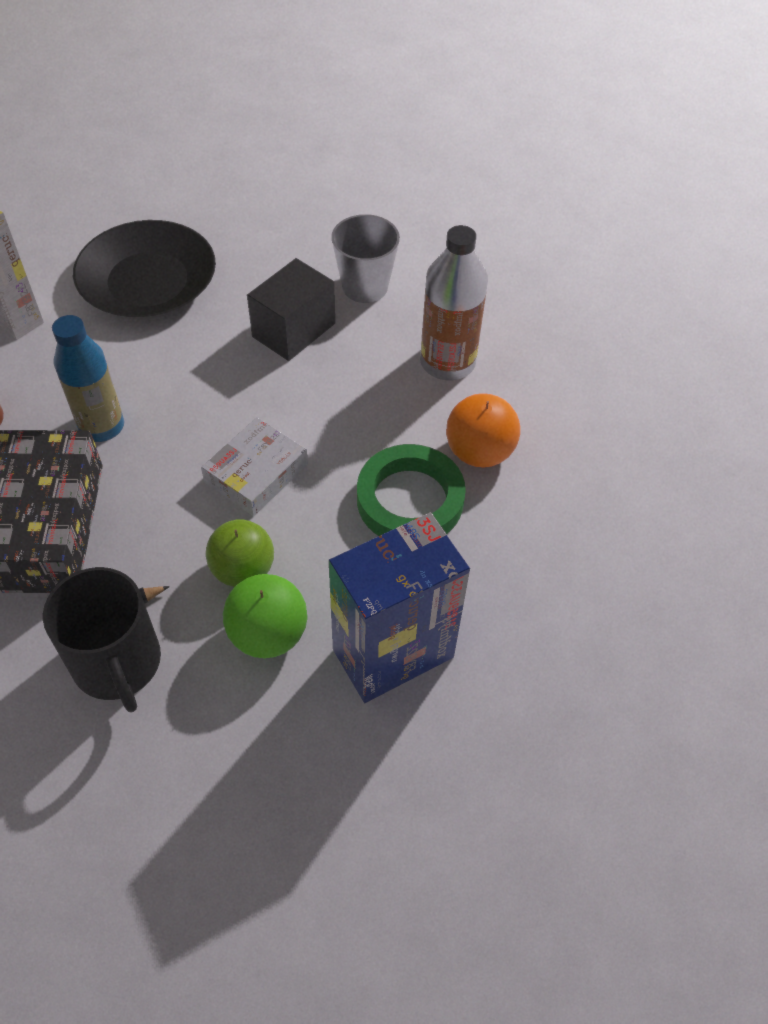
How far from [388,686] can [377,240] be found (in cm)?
56.0

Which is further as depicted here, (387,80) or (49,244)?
(387,80)

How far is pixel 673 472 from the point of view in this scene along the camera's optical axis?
1.051 meters

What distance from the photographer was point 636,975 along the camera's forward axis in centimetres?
77.4

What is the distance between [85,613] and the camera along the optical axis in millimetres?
904

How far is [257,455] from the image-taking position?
1018 mm

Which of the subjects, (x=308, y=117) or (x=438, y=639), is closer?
(x=438, y=639)

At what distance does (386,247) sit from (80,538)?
502 millimetres

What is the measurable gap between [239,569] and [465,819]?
303mm

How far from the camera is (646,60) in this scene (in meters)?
1.485

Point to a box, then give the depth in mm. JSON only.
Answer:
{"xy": [254, 466], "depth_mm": 1010}

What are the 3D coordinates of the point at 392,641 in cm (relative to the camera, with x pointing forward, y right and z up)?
(82.0, 0.7, -10.8)

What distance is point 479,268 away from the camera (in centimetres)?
101.2

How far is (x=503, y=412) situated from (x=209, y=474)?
307 millimetres

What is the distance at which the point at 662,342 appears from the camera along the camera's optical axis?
1.158m

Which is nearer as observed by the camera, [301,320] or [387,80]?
[301,320]

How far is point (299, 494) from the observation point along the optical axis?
1025mm

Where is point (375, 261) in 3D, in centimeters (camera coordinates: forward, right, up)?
(111.8, -1.0, 28.5)
